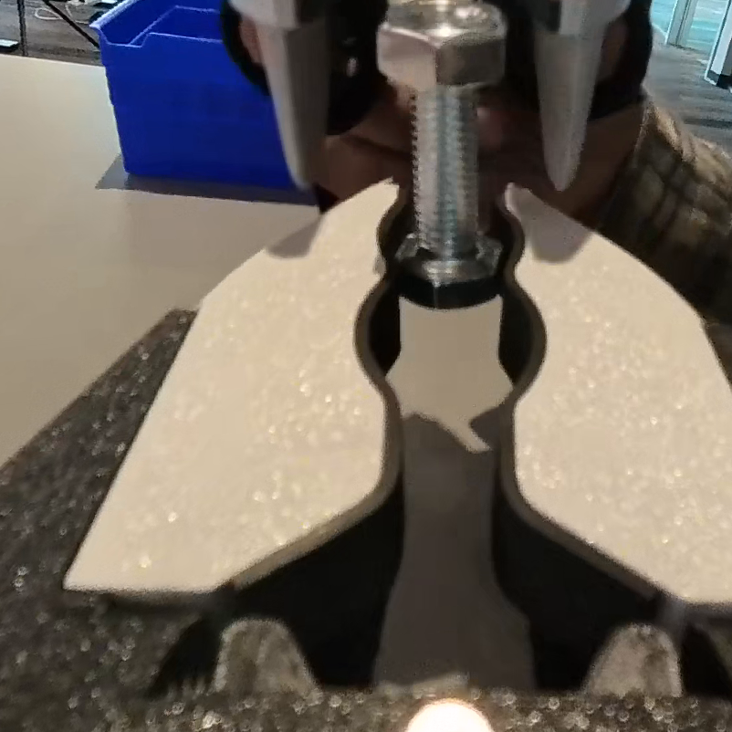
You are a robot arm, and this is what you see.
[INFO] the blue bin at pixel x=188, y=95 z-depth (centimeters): 47.7
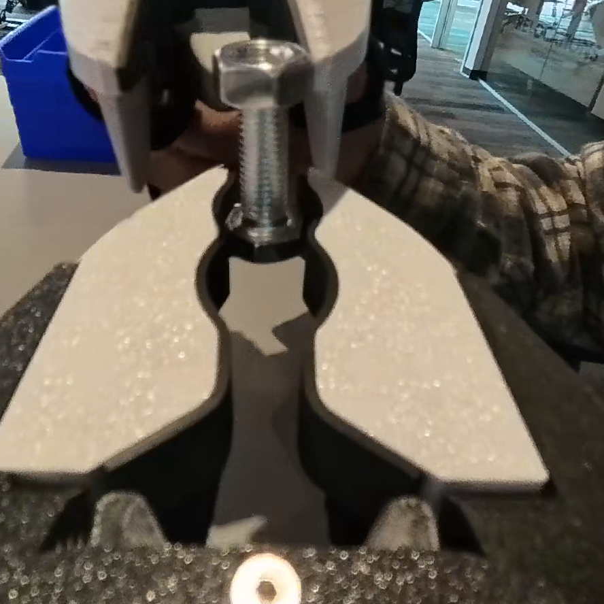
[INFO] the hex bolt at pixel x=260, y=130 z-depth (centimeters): 9.8
